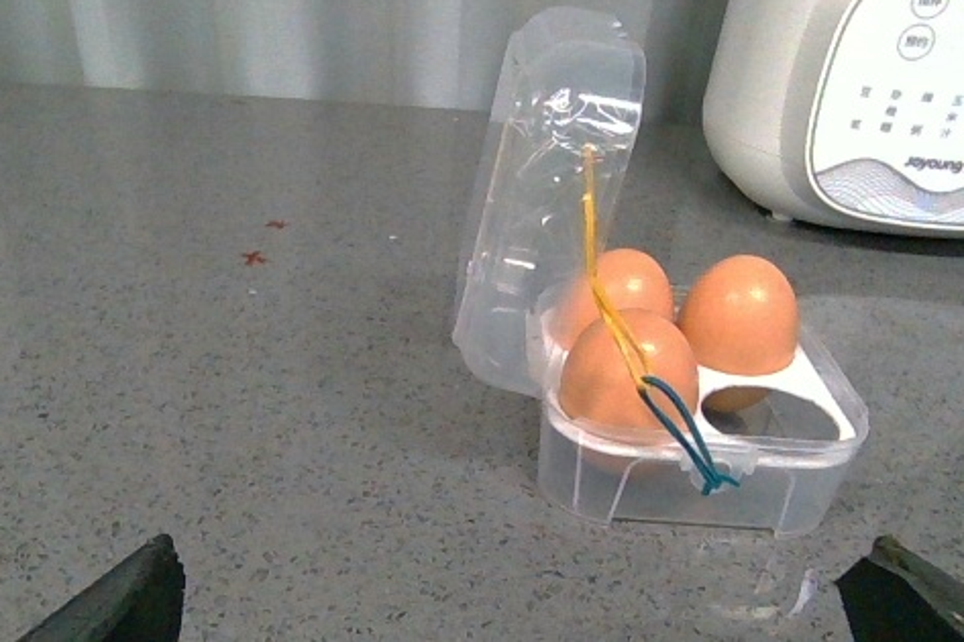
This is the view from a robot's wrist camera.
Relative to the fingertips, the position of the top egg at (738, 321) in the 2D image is higher.
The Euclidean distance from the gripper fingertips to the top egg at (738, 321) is 211 millimeters.
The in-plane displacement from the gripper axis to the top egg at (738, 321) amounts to 95 millimeters to the right and 50 millimeters down.
